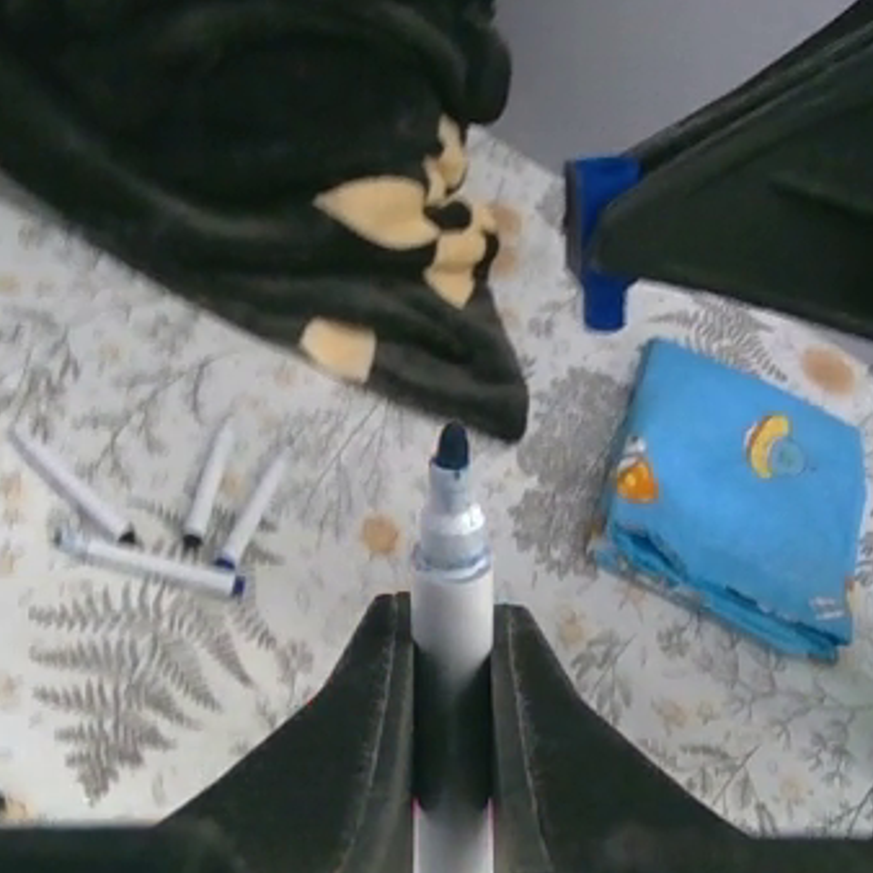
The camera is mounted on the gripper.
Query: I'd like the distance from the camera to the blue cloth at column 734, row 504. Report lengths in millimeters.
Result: Around 611 millimeters.
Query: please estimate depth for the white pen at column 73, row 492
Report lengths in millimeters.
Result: Around 509 millimeters.
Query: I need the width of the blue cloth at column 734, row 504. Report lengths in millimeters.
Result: Around 151 millimeters.
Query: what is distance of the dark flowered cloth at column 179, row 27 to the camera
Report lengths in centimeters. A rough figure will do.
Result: Around 55 centimeters.
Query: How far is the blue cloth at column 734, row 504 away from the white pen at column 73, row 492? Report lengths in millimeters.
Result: Around 342 millimeters.
